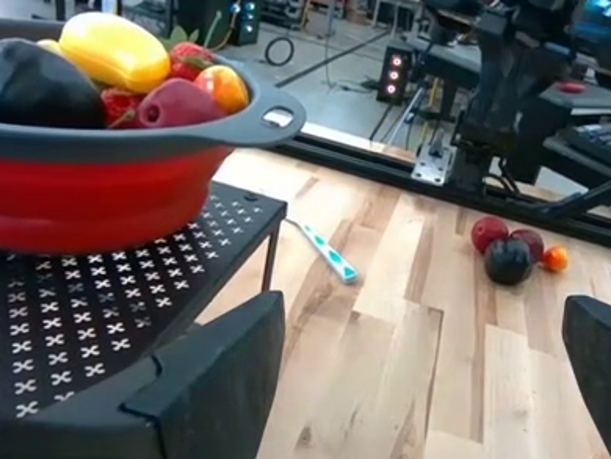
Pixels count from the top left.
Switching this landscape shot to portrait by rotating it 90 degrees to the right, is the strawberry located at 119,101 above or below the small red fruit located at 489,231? Above.
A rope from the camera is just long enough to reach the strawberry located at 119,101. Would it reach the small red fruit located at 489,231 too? No.
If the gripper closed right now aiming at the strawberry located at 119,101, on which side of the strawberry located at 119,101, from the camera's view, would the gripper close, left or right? Right.
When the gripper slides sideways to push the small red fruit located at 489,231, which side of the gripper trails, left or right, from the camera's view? Left.
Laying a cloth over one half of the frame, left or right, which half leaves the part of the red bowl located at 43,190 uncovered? Right.
